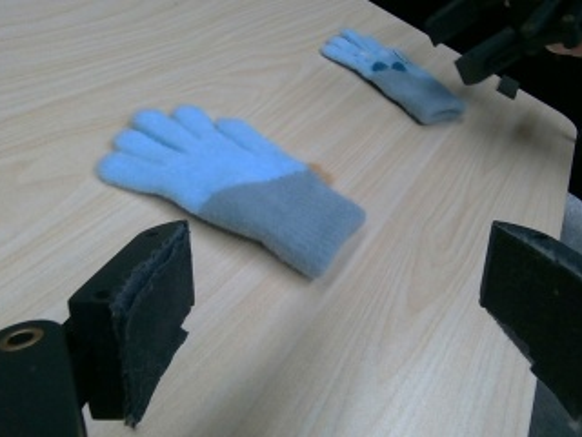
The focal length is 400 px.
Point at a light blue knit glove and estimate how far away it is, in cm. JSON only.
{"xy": [406, 84], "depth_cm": 32.7}
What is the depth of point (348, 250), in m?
0.211
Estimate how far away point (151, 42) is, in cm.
27.9
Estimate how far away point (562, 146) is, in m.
0.372
